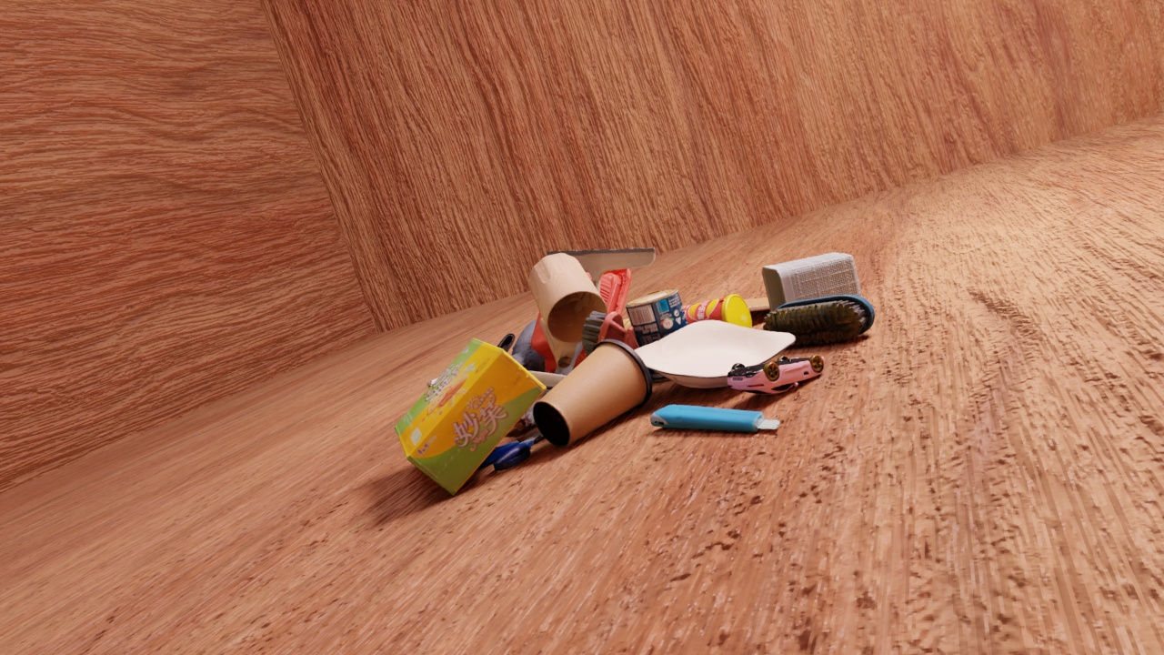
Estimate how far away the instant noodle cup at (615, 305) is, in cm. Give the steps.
Edge pixels: (531, 343), (630, 283)
True size ≈ 17.9 cm
Size in the image = √((630 - 531)² + (343 - 283)²) = 116 px
Focal length ≈ 830 px
Distance = focal length × true size / size in the image = 830 × 17.9 / 116 = 128.1 cm
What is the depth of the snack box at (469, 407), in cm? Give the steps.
Edge pixels: (514, 359), (418, 468)
True size ≈ 17.3 cm
Size in the image = √((514 - 418)² + (468 - 359)²) = 145 px
Distance = focal length × true size / size in the image = 830 × 17.3 / 145 = 99.0 cm
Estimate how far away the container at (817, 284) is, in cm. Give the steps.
Edge pixels: (764, 286), (857, 271)
True size ≈ 13.3 cm
Size in the image = √((857 - 764)² + (286 - 271)²) = 94 px
Distance = focal length × true size / size in the image = 830 × 13.3 / 94 = 117.4 cm
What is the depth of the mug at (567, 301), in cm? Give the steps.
Edge pixels: (534, 265), (573, 356)
True size ≈ 13.6 cm
Size in the image = √((573 - 534)² + (356 - 265)²) = 99 px
Distance = focal length × true size / size in the image = 830 × 13.6 / 99 = 114.0 cm
